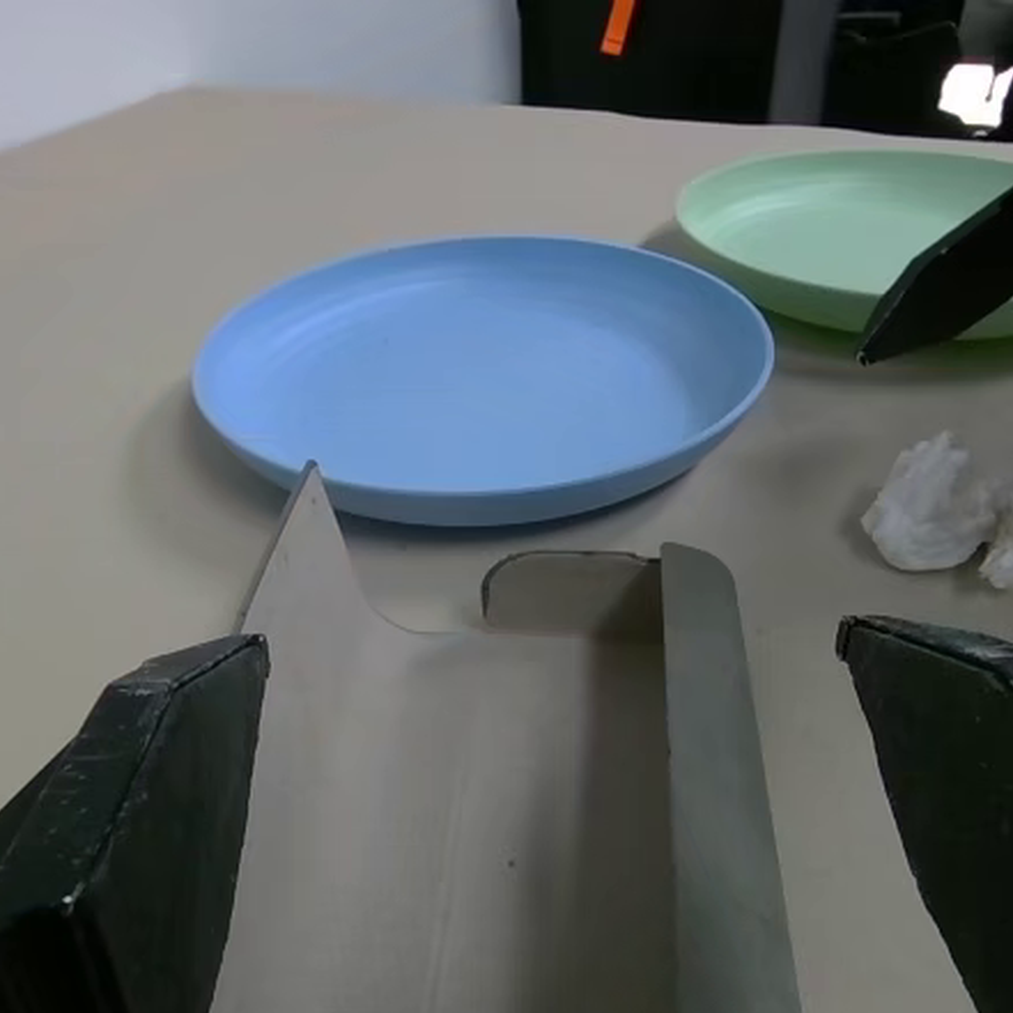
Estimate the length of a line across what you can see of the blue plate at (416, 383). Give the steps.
True span: about 17.6 cm
Edges: (191, 383), (768, 383)
Span in pixels = 768 - 191 = 577 px
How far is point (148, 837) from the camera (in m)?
0.067
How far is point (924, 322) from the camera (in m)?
0.261
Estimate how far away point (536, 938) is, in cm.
16.3
